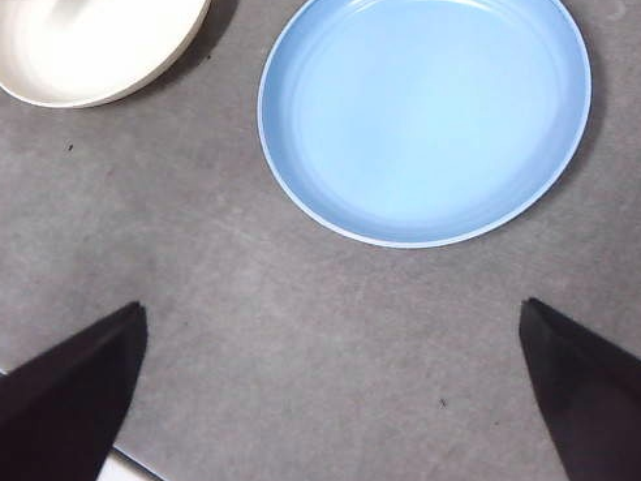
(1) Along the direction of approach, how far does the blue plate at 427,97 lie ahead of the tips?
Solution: 265 millimeters.
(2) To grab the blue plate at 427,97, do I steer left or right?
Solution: Right.
